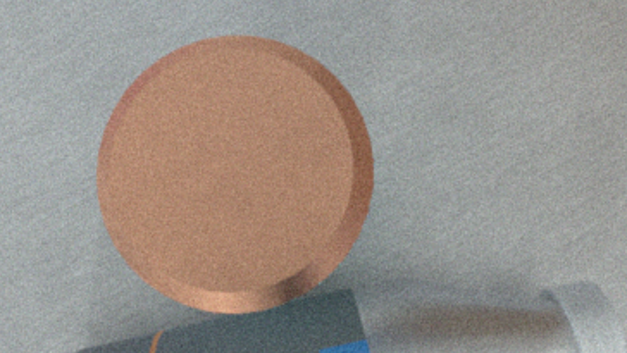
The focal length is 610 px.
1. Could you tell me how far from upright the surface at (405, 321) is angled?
Roughly 52 deg
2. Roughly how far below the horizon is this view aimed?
Roughly 83 deg
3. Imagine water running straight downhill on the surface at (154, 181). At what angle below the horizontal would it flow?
Roughly 0 deg
